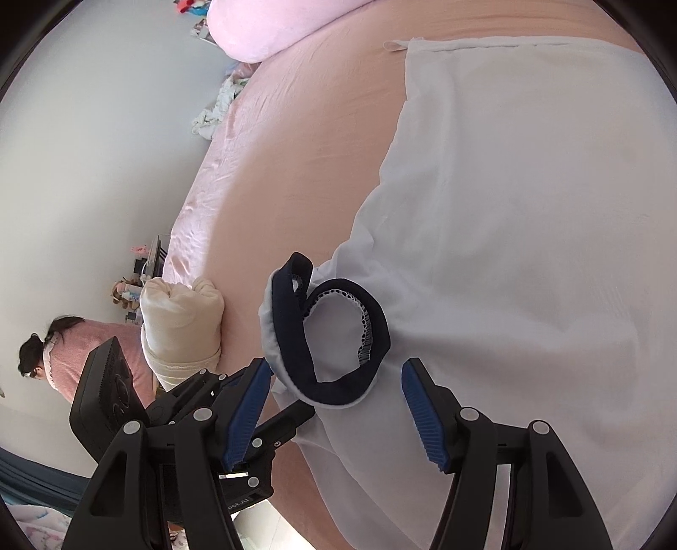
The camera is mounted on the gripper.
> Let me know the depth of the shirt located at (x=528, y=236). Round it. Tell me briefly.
Measured from the camera, the shirt located at (x=528, y=236) is 4in away.
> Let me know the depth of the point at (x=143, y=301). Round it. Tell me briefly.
Measured from the camera, the point at (x=143, y=301) is 10in away.
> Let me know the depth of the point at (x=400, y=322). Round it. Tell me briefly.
Measured from the camera, the point at (x=400, y=322) is 6in away.
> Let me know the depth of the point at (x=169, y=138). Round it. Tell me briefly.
Measured from the camera, the point at (x=169, y=138) is 53in away.
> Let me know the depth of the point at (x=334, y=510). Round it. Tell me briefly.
Measured from the camera, the point at (x=334, y=510) is 5in away.
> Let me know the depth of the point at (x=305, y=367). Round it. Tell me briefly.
Measured from the camera, the point at (x=305, y=367) is 5in away.
